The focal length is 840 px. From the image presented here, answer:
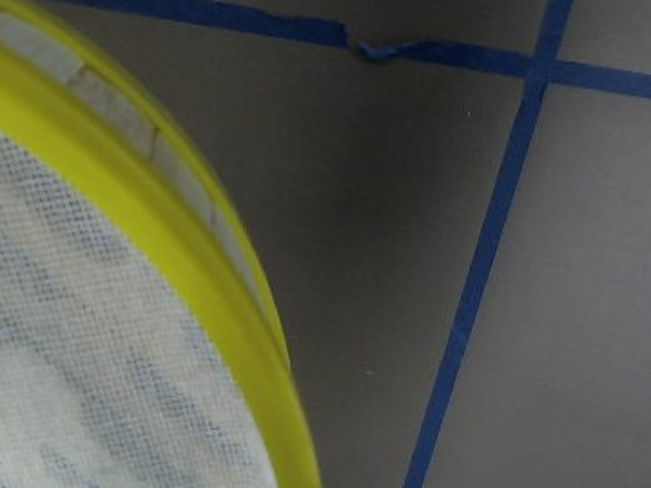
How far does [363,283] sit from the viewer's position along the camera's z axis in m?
0.387

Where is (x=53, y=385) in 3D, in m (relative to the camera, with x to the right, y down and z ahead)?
(-0.054, 0.028, 0.164)

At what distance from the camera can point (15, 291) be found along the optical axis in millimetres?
156

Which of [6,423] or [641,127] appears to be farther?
[641,127]

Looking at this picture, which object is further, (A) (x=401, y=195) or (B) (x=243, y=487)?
(A) (x=401, y=195)

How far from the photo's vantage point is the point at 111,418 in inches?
6.57

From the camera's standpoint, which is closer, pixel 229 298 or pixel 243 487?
pixel 229 298

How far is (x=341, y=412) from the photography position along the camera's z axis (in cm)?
41.1

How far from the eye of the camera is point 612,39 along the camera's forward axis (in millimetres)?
362

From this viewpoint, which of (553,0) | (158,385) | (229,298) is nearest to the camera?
(229,298)

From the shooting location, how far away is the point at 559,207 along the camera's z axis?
38.7 centimetres

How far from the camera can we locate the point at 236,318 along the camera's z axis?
0.126m

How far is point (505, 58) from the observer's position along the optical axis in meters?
0.358

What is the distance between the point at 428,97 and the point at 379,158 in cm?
3.3

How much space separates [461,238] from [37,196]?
0.860ft

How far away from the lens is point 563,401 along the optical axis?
16.74 inches

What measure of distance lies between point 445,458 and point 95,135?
0.350 metres

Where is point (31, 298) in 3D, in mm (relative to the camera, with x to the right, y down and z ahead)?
(-56, 10, 157)

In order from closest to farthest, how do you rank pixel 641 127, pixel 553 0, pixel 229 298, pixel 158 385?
pixel 229 298, pixel 158 385, pixel 553 0, pixel 641 127

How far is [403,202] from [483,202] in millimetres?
36

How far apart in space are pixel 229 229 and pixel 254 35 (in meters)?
0.220

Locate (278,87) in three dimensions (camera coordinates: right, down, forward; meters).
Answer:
(-0.020, -0.065, 0.348)

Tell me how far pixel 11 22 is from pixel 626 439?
396 millimetres
